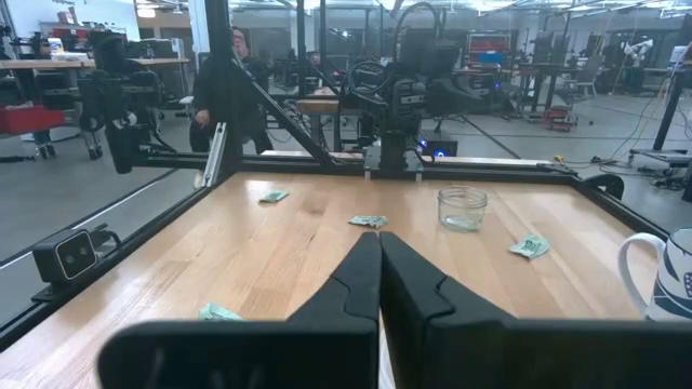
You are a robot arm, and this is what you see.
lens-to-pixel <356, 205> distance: 61.5 cm.
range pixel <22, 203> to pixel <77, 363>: 315.5 cm.
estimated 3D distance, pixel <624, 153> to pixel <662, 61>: 143.4 cm.
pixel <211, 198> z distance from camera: 64.4 cm.
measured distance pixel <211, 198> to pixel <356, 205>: 26.8 cm.
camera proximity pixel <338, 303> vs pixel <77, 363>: Pixel <338, 303>.
